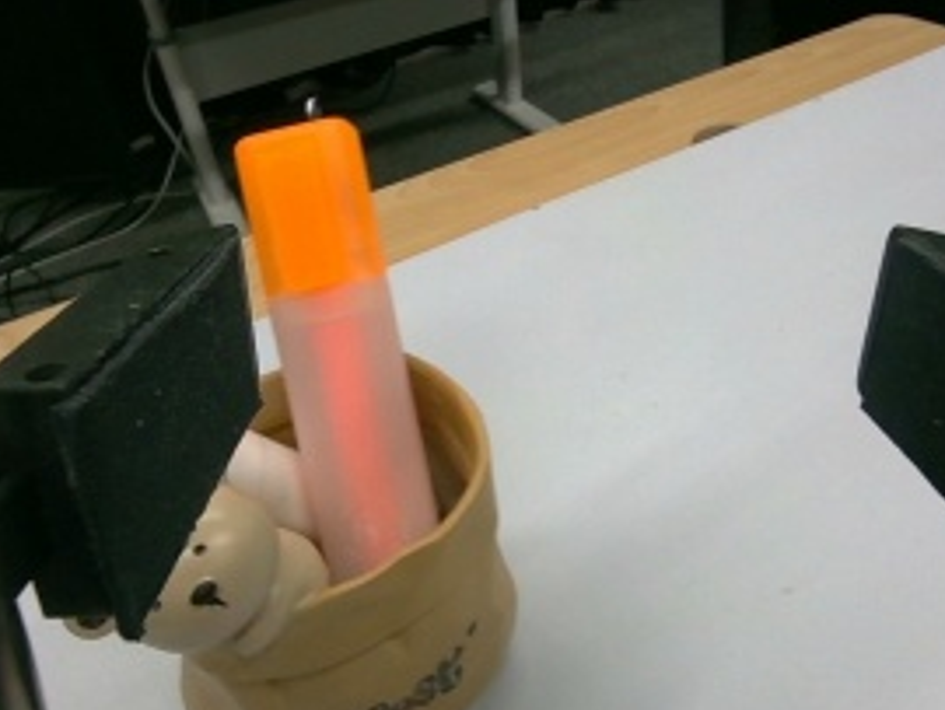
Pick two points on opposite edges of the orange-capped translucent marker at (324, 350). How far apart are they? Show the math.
Physical size ≈ 2.5 cm
Endpoints: (282, 360), (398, 335)
Size in the image = √((398 − 282)² + (360 − 335)²) = 119 px
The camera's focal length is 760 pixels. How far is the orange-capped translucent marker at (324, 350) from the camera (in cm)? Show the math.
Depth = focal length × physical size ÷ size in the image = 760 × 2.5 ÷ 119 = 16.0 cm
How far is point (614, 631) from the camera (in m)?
0.210
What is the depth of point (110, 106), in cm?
152.6
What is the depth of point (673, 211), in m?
0.369
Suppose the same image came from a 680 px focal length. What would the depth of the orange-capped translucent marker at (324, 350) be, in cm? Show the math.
Depth = focal length × physical size ÷ size in the image = 680 × 2.5 ÷ 119 = 14.3 cm
